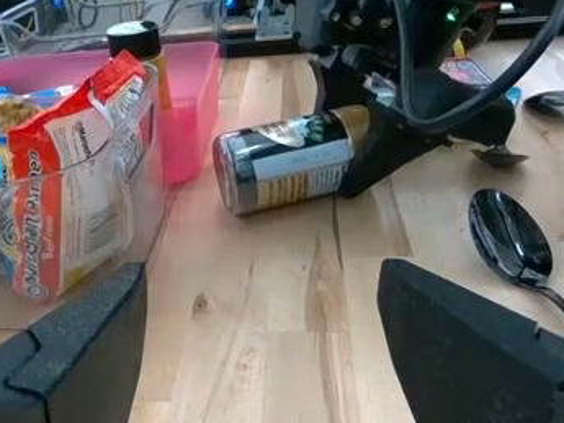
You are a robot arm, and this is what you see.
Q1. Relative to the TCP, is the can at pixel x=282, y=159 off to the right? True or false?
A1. True.

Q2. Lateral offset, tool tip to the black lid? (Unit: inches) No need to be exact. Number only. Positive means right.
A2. -3

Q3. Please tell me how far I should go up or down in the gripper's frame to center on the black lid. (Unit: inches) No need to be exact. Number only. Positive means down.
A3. -1

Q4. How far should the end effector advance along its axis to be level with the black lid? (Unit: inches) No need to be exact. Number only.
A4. 14

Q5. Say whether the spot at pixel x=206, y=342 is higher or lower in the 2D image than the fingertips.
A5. Lower.

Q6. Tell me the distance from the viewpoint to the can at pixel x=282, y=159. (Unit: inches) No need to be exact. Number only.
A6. 14

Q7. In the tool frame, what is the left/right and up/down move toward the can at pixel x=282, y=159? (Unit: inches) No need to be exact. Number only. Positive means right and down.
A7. (1, 2)

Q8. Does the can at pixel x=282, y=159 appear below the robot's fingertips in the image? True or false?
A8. False.

